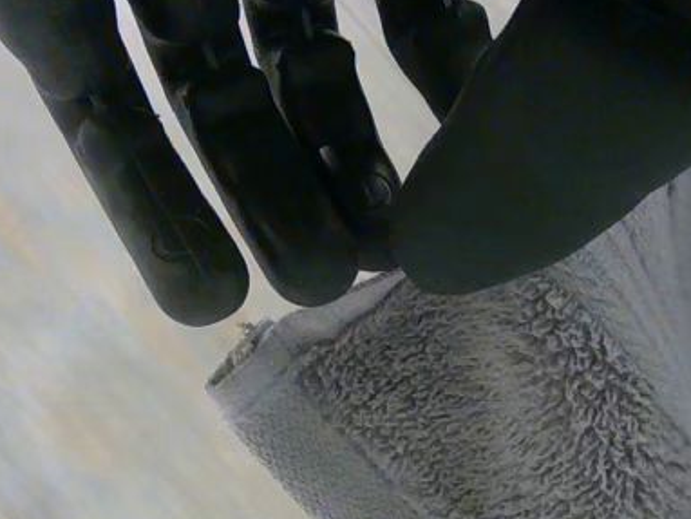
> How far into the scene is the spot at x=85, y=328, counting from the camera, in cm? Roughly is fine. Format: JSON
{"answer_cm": 58}
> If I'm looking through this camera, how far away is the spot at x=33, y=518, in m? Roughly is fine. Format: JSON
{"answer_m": 0.55}
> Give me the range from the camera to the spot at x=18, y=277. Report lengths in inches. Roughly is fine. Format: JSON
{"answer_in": 23}
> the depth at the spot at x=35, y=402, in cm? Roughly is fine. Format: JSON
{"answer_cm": 57}
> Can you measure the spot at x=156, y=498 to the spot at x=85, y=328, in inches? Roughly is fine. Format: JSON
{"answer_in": 6}
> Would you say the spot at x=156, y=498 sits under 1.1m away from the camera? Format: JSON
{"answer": true}
